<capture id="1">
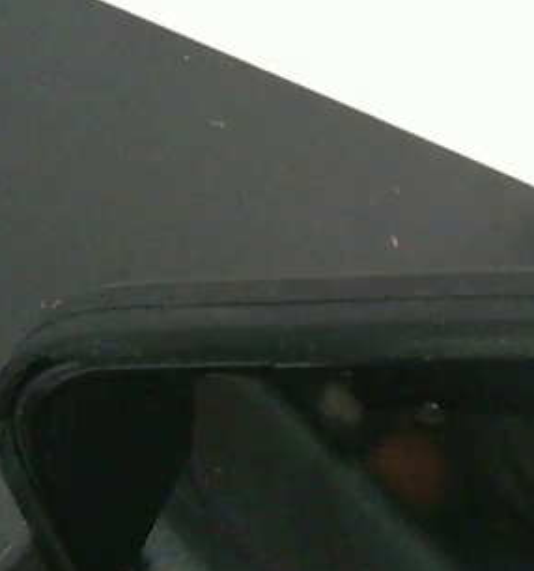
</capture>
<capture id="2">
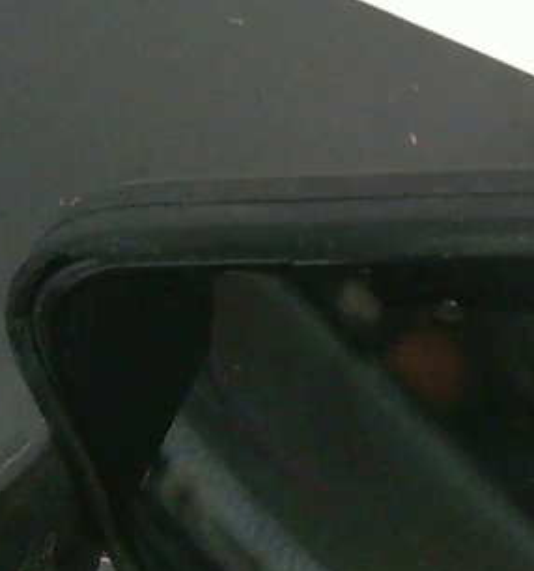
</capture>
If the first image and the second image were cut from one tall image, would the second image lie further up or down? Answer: Down.
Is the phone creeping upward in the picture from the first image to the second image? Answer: Yes.
